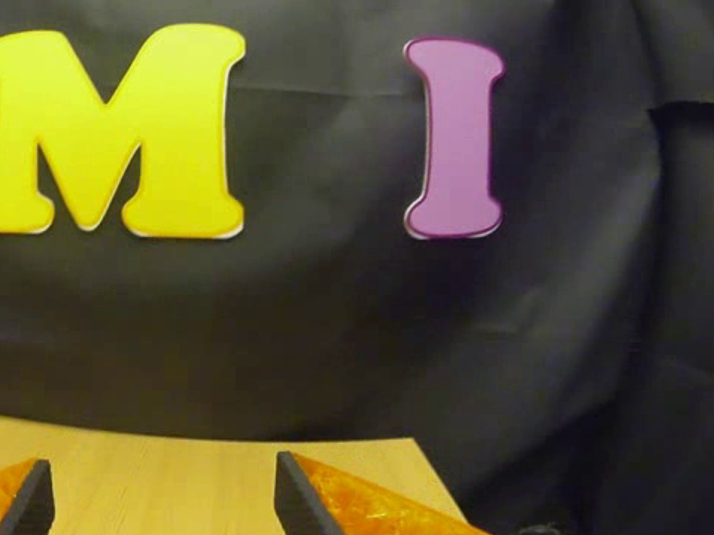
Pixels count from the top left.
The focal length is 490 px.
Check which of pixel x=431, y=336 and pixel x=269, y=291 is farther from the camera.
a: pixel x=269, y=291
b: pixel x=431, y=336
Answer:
b
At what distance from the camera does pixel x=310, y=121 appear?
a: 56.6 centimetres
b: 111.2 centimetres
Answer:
a
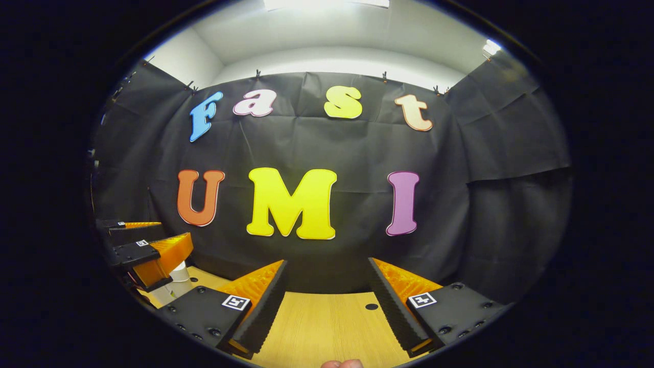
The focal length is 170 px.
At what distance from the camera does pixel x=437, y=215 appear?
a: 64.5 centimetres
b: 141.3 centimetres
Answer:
a
